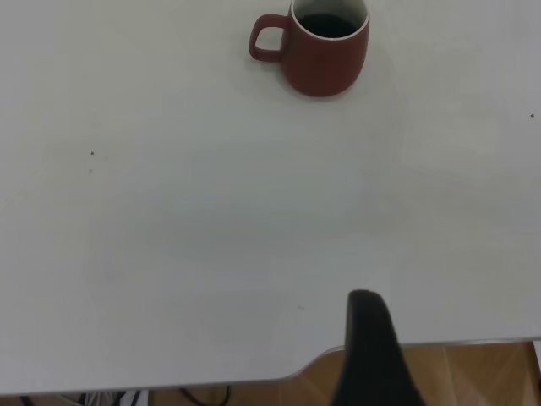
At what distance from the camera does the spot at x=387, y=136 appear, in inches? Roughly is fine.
22 inches
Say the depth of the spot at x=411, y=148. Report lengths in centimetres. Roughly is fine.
55 centimetres
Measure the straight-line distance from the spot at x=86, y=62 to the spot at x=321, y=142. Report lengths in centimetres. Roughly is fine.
28 centimetres
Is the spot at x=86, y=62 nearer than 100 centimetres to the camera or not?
yes
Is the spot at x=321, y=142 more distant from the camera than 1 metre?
no
